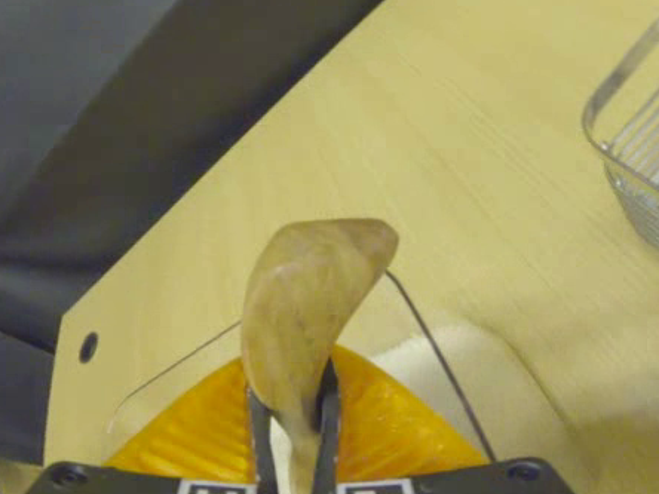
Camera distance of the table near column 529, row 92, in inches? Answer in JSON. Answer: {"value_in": 11.8}
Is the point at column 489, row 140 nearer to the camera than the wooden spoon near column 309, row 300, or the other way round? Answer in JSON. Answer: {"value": "wooden spoon near column 309, row 300"}
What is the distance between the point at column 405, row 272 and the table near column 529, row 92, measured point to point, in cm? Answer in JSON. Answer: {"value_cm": 16.1}
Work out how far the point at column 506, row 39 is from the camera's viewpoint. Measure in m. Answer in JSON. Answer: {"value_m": 0.336}
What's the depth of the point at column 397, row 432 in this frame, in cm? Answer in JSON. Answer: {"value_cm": 10.4}
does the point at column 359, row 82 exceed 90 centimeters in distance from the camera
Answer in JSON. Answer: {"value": false}
